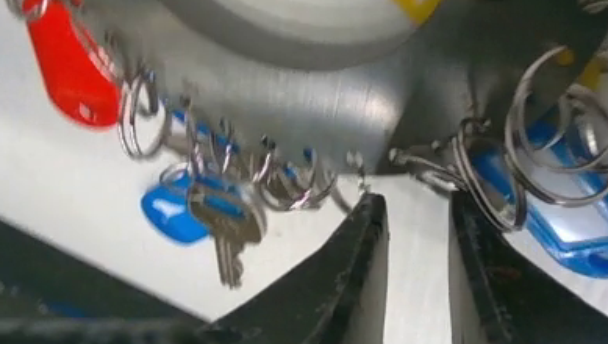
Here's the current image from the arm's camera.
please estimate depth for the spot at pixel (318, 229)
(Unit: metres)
~0.191 m.
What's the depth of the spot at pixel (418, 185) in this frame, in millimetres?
~161 mm.
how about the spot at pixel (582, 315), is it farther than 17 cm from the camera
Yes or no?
No.
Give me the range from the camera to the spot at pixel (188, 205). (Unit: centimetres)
~20.8 cm.
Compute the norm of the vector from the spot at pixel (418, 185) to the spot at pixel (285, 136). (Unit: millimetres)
~34 mm.
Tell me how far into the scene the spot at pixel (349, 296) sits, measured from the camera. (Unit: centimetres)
~8.9 cm.
